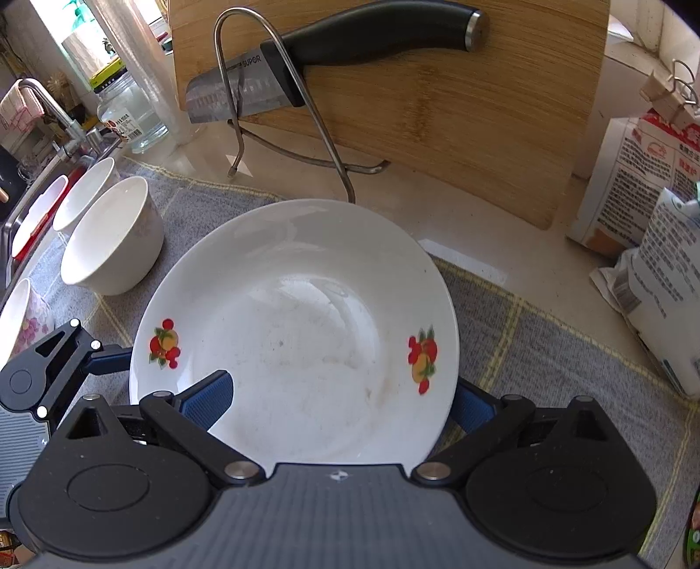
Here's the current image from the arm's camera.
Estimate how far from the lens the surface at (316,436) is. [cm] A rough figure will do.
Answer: 15 cm
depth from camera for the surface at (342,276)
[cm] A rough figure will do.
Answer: 18 cm
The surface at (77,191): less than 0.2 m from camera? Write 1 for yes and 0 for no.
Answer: 0
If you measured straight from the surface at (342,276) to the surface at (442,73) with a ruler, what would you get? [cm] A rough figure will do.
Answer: 12 cm
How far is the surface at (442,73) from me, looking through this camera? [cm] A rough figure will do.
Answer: 11 cm
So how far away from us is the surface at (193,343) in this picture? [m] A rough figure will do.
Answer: 0.19 m
